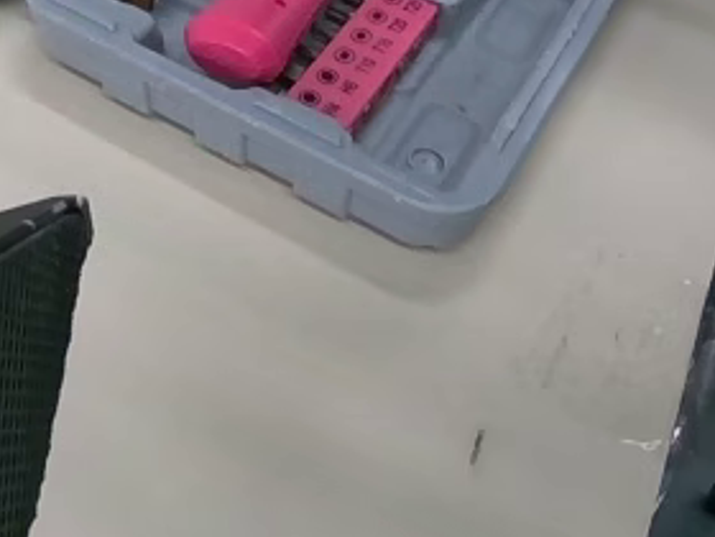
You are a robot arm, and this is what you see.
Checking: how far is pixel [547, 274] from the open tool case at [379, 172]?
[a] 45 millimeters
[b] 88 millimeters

a

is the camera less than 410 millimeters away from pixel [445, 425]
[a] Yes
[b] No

a

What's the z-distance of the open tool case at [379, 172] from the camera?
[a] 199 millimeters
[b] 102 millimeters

a

